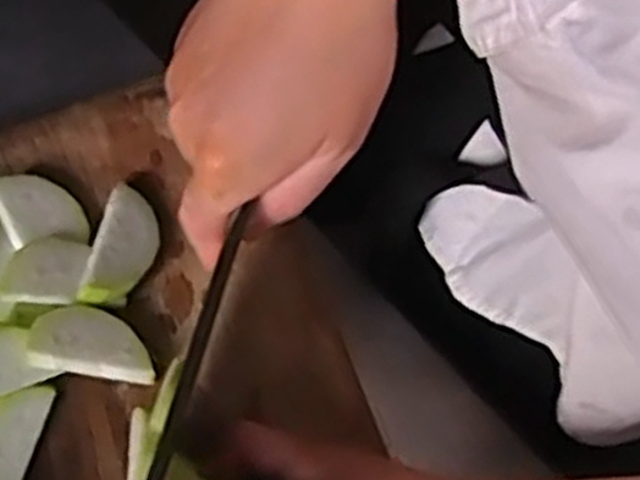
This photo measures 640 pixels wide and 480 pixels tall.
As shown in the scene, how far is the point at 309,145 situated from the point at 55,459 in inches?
7.77

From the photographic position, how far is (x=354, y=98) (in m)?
0.353

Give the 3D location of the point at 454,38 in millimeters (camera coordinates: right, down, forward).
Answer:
(54, -85, 427)

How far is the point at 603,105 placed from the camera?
309 millimetres

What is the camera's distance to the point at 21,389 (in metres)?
0.428

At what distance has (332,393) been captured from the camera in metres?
0.456

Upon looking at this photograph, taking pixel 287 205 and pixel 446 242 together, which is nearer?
pixel 287 205

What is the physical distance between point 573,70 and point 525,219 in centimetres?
11.9

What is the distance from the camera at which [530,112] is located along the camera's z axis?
0.338 metres

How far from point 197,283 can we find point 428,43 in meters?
0.153

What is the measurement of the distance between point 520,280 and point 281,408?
11.9cm

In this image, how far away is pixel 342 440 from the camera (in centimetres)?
45.0

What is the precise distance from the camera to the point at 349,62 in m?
0.349

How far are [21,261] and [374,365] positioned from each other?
197mm

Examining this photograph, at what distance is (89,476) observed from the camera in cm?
43.5

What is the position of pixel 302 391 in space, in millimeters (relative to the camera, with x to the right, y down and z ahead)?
(-10, 71, 453)

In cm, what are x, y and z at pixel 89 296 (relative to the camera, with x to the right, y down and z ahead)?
(-10.8, 2.7, 43.9)

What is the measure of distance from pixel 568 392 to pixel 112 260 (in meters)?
0.209

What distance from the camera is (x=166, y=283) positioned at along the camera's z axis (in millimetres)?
467
